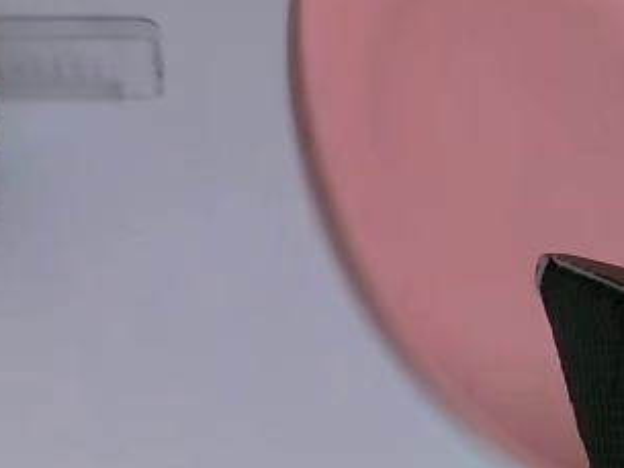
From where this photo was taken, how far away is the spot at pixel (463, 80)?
239 millimetres
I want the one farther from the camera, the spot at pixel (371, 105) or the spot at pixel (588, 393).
The spot at pixel (371, 105)
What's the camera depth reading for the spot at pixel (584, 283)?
99 millimetres
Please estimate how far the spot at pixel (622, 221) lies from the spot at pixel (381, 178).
86 millimetres
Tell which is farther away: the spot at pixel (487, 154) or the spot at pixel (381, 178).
The spot at pixel (487, 154)
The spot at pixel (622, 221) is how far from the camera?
253 millimetres
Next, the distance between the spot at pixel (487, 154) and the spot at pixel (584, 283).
144 millimetres
